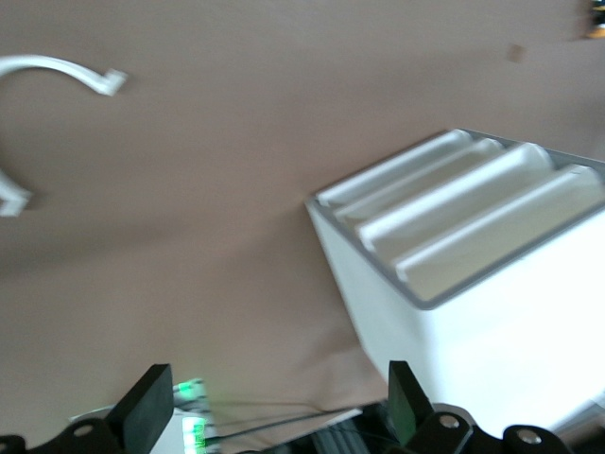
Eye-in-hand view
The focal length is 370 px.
Looking down from my wrist, is the white curved clip off to my left?
Answer: yes
How far does the TCP still need to travel forward to reach the level of the white curved clip? A rough figure will do. Don't use digits.
Answer: twenty-three centimetres
Up or down relative to the camera picture to get the arm pointing at the white curved clip?
Answer: up
